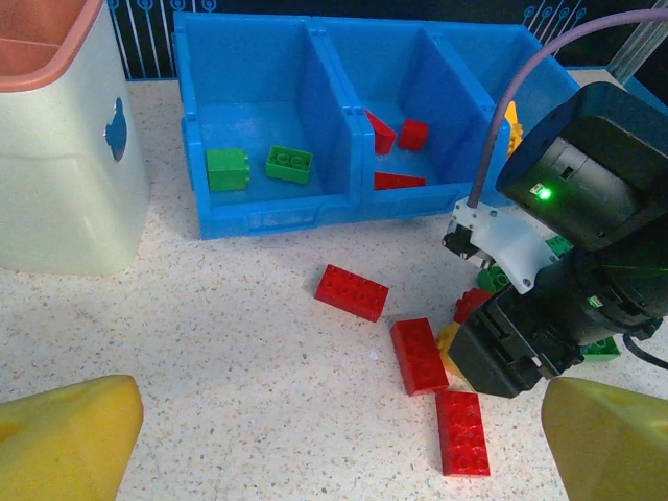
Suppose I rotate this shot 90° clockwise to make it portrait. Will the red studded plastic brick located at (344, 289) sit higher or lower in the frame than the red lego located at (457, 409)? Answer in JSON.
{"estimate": "higher"}
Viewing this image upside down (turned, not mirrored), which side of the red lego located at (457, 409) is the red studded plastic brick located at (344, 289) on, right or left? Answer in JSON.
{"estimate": "right"}
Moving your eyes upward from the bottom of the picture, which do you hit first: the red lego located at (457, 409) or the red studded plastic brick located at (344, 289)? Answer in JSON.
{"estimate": "the red lego"}
